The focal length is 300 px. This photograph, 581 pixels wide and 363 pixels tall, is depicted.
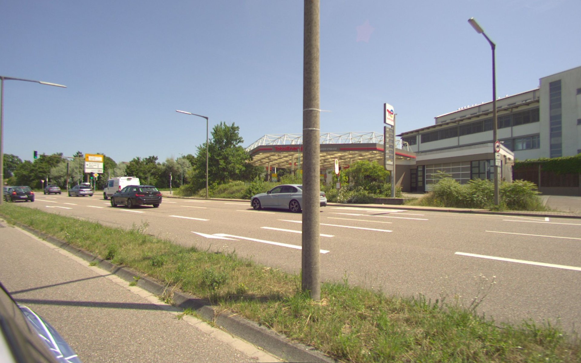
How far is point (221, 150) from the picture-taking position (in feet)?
129

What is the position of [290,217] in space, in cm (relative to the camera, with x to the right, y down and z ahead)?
(21, 159, 1315)

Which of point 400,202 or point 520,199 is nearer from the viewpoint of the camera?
point 520,199

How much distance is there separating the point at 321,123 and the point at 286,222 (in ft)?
27.9

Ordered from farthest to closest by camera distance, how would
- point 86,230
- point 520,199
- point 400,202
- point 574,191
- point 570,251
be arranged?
point 574,191
point 400,202
point 520,199
point 86,230
point 570,251

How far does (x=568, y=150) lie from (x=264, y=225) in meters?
49.5

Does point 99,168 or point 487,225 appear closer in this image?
point 487,225

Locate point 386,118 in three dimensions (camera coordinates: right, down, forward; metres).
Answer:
(7.12, -4.27, 21.37)

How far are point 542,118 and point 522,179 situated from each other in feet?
123

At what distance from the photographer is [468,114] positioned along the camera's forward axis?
62.8m

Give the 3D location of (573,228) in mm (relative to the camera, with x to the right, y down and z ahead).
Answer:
(9010, 1460, 9452)

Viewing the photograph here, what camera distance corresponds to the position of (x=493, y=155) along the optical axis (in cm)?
2668

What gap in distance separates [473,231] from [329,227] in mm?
4170

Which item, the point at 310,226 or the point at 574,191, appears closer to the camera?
the point at 310,226

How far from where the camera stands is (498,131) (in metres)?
51.3

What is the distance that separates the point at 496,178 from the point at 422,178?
8147 millimetres

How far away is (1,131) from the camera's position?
20.7 m

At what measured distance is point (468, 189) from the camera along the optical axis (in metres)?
18.0

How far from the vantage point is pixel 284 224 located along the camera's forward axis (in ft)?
35.6

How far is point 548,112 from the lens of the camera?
141 feet

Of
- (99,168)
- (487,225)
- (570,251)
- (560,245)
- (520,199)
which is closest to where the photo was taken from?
(570,251)

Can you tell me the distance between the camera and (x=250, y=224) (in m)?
11.0

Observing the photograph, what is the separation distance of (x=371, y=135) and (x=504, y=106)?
35916 mm
